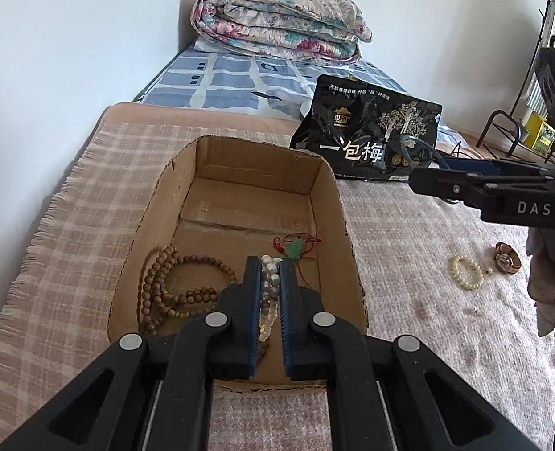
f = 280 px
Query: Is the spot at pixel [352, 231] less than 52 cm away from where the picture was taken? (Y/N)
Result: Y
